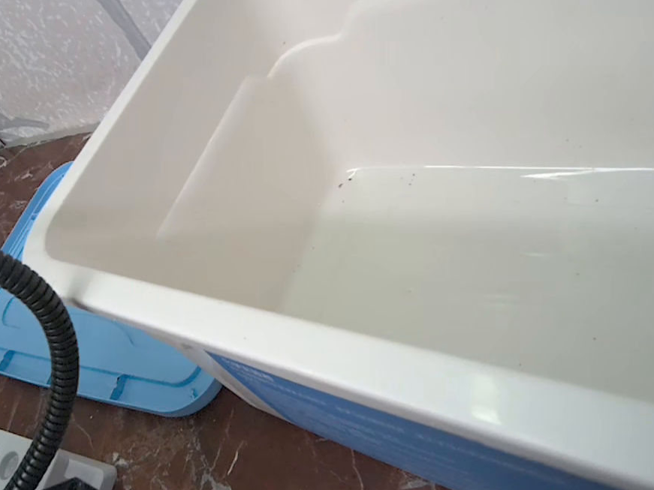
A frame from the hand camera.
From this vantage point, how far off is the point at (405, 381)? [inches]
5 inches.
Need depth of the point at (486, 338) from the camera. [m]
0.30 meters.
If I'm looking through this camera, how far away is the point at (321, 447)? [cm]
29 centimeters.
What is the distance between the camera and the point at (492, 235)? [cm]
33 centimeters.
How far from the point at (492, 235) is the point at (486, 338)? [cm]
6 centimeters.
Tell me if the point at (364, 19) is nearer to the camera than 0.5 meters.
Yes.
